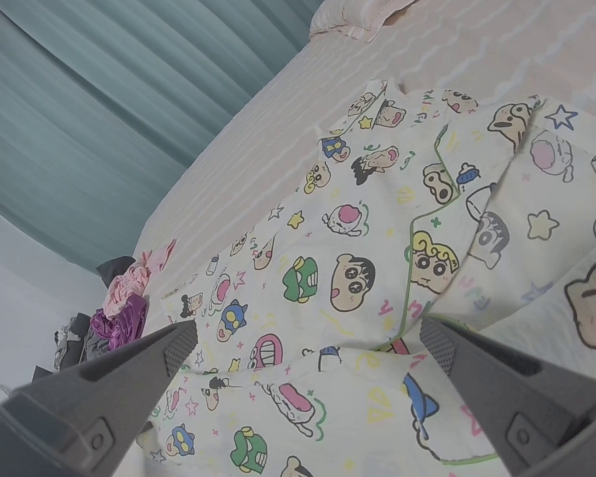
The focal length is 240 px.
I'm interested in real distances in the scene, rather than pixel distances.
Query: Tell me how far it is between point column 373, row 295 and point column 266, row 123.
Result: Somewhere around 59.1 cm.
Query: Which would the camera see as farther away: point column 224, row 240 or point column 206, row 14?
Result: That would be point column 206, row 14.
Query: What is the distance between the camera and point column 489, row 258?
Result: 12.9 cm, roughly.
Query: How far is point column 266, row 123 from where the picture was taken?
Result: Somewhere near 62.0 cm.
